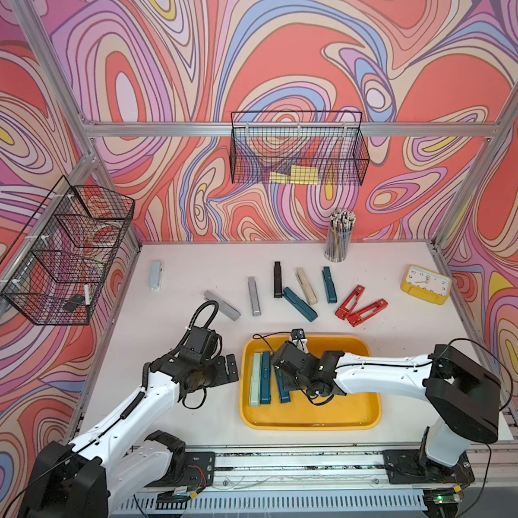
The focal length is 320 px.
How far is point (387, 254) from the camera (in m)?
1.206
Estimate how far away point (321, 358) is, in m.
0.651
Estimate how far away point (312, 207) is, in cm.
116.1
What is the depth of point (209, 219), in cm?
119.0
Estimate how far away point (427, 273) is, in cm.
110.2
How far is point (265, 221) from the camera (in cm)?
120.5
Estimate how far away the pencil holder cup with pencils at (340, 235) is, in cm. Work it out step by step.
Opposite edges: (335, 262), (344, 208)
True span ≈ 20.1 cm
Span in the image = sqrt((344 - 335)^2 + (262 - 208)^2) = 55 px
Depth = focal length * true span / span in the image = 320 * 20.1 / 55 = 116.9 cm
